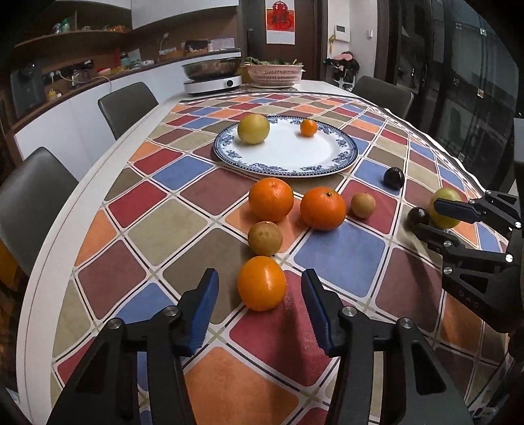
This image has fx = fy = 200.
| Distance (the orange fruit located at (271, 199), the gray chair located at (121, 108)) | 33.5 inches |
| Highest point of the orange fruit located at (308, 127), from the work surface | 1.1 inches |
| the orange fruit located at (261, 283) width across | 1.2 inches |
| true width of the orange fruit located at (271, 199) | 1.5 inches |
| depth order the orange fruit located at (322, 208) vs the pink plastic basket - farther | the pink plastic basket |
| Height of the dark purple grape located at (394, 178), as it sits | 0.9 inches |
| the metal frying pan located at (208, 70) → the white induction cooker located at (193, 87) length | 3.7 inches |
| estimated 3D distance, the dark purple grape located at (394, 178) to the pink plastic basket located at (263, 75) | 26.7 inches |
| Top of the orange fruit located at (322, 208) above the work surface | 1.3 inches |
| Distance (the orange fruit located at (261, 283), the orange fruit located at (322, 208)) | 3.2 inches |
